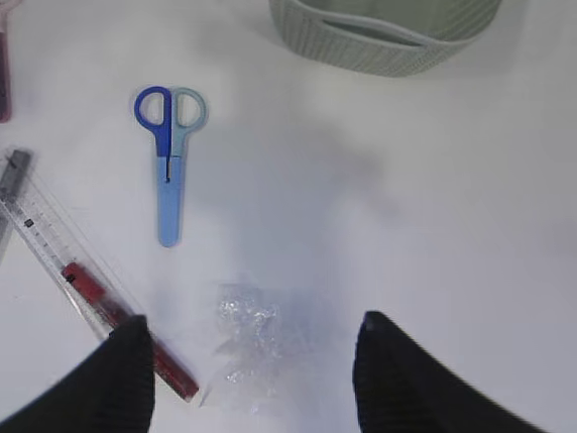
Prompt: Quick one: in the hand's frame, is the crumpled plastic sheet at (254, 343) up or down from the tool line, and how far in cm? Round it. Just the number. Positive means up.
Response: -16

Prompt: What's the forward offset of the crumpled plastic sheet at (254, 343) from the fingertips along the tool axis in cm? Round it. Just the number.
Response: 20

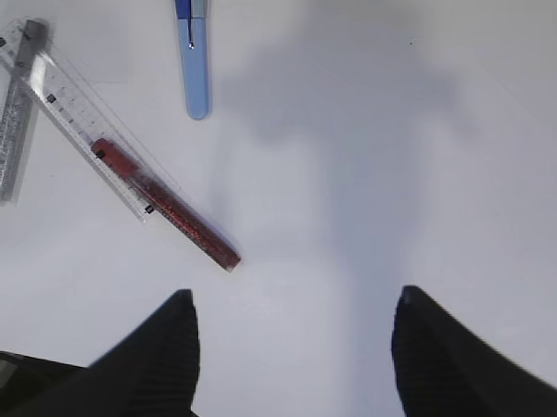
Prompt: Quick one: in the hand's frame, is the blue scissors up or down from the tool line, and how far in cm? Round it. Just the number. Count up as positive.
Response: 4

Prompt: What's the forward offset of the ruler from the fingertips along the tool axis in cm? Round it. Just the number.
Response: 23

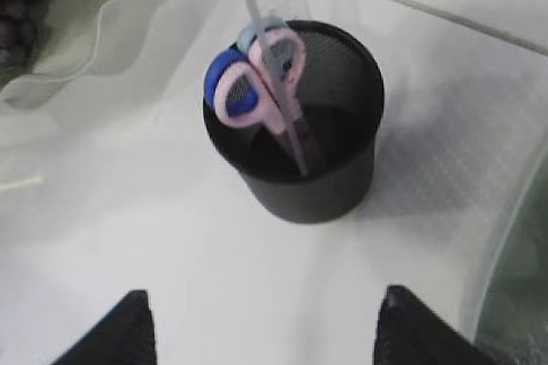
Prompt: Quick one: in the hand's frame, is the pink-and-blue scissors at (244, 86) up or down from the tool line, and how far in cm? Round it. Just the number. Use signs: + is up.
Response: 1

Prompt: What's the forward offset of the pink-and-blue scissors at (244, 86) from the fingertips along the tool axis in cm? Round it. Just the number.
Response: 15

